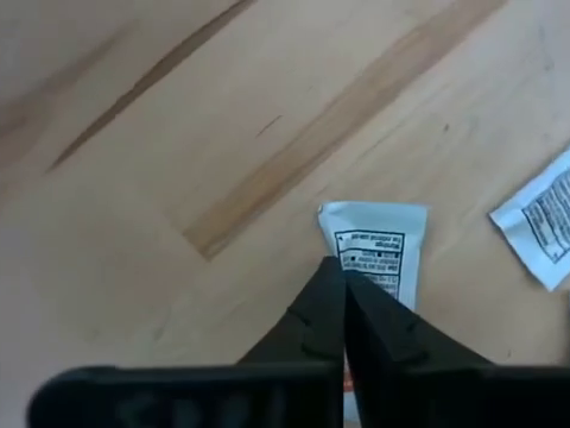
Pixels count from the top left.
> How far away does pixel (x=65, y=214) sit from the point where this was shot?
Its depth is about 2.8 inches.
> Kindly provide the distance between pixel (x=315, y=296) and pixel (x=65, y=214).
It's about 1.9 inches.
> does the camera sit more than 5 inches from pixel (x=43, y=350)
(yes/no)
No.
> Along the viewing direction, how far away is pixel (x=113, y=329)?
That's 2.9 inches.
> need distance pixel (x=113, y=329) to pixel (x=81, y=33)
Close to 2.1 inches.
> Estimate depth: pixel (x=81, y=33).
Approximately 2.6 inches.
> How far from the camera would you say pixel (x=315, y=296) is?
Somewhere near 3.0 inches.
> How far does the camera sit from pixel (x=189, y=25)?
2.6 inches, roughly.
